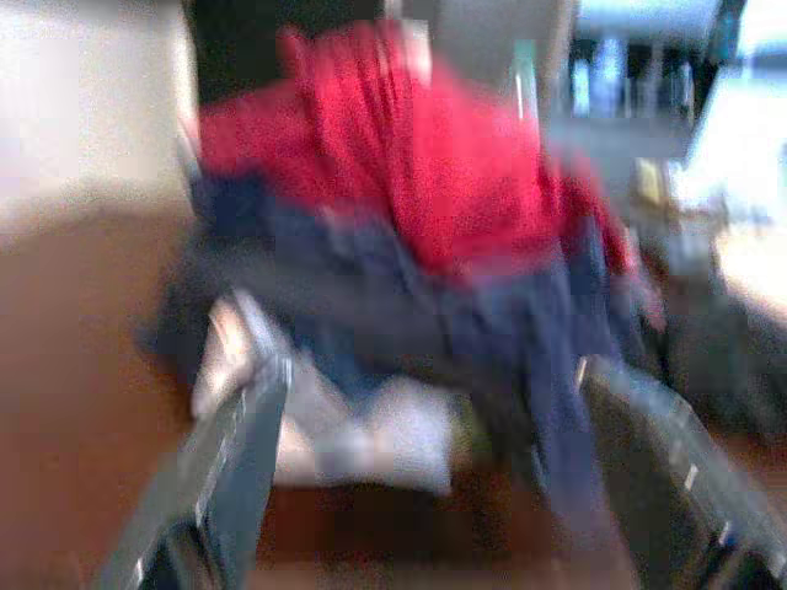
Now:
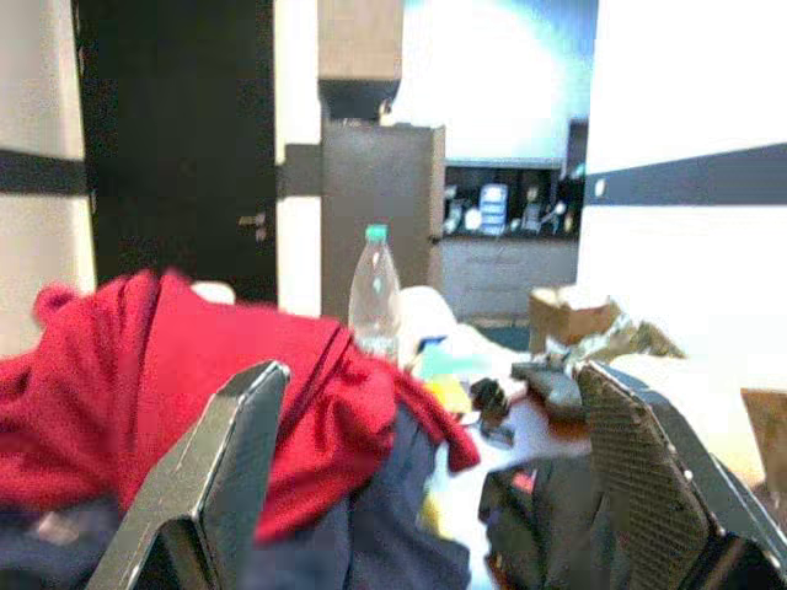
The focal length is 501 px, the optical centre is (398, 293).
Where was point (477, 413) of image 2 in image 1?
hidden
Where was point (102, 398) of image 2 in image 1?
[375, 143]
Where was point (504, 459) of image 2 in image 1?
hidden
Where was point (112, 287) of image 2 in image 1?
[365, 55]
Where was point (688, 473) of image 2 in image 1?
on the gripper
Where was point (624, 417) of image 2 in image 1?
on the gripper
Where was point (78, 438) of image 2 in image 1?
[356, 172]
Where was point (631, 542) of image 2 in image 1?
on the gripper
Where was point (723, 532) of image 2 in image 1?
on the gripper
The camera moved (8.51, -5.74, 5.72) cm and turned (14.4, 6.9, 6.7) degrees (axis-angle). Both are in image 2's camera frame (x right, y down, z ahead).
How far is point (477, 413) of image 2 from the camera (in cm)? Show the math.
Same point in image 1: hidden, so can't triangulate
Estimated depth ≈ 78.4 cm
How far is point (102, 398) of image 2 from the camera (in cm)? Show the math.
Same point in image 1: (375, 143)
Lens distortion: small
With the camera's turn undone = (375, 143) rotated by (-14.4, -6.9, -6.7) degrees = (306, 279)
Parallax in x = 306 − 102 = 204 px
Pixels from centre = 306 − 398 = -92 px
Depth = (focal length × move right − pixels from centre × move ahead) / parallax = (501 × 8.51 − (-92) × 5.72) / 204 = (4263.51 − (-526.24)) / 204 = 4789.75 / 204 = 23.5 cm
